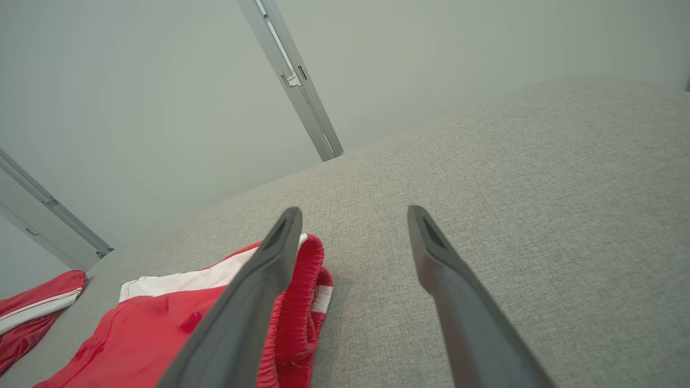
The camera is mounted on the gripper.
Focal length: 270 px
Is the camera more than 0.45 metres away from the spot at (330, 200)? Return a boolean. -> false
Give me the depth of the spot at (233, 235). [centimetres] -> about 37.0 centimetres
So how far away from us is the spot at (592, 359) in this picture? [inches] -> about 5.1 inches
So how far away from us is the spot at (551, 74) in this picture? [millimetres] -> about 652 millimetres
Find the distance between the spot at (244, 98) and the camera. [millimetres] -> about 708 millimetres
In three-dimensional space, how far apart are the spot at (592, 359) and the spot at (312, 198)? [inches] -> about 11.7 inches
